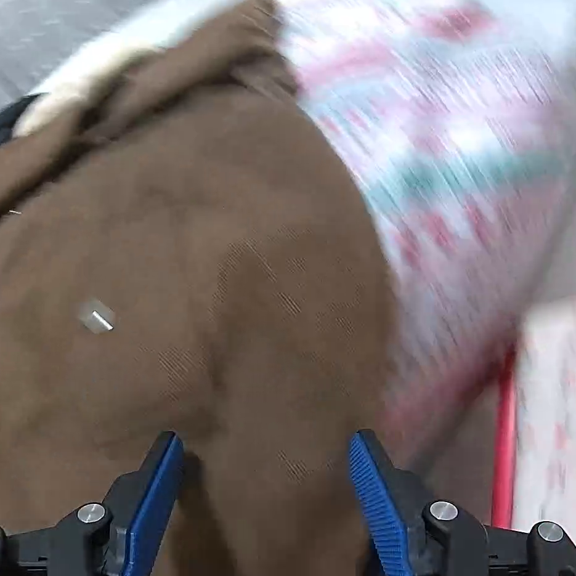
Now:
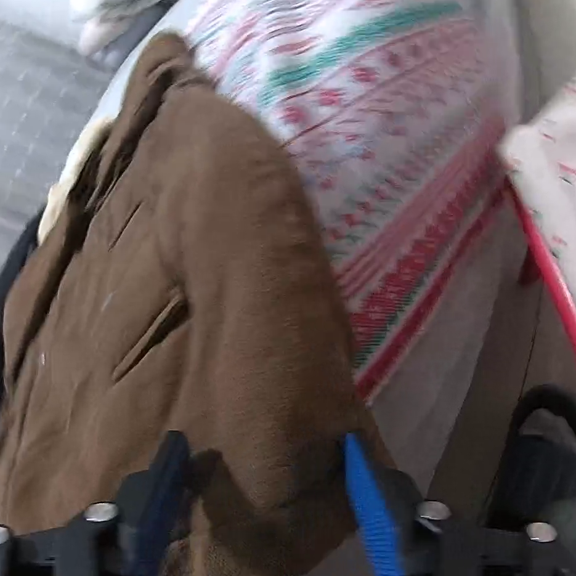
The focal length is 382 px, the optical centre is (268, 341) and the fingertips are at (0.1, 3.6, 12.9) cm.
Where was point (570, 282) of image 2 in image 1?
[519, 467]
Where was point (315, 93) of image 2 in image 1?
[430, 221]
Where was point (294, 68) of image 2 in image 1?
[422, 168]
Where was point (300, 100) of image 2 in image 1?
[415, 221]
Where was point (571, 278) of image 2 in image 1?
[522, 465]
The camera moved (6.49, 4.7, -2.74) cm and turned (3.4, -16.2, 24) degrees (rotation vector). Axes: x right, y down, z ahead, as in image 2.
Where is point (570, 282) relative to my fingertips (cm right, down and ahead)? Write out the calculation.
Match in image 1: (519, 467)
Lens distortion: too large to triangulate
Depth by eye: about 17.4 cm
Right of the camera: about 18.1 cm
Down from the camera: about -3.6 cm
Offset = (right, down, depth) - fingertips = (18.1, -3.6, 17.4) - (0.1, 3.6, 12.9) = (18.0, -7.2, 4.5) cm
Between the fingers? no
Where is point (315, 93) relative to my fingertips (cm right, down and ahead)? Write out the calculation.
Match in image 1: (430, 221)
Lens distortion: noticeable, but triangulation still works here
Without the rotation = (430, 221) rotated by (-3.4, 16.2, -24) degrees = (497, 142)
Disparity in x = 497 - 315 = 182 px
Pixels from centre = 497 - 268 = 229 px
Depth = (focal length * move right - pixels from centre * move ahead) / disparity = (382 * 6.49 - 229 * (-2.74)) / 182 = (2479.18 - (-627.46)) / 182 = 3106.64 / 182 = 17.1 cm
Right of the camera: about 2.5 cm
Down from the camera: about -13.2 cm
Offset = (right, down, depth) - fingertips = (2.5, -13.2, 17.1) - (0.1, 3.6, 12.9) = (2.4, -16.8, 4.2) cm
Between the fingers? no
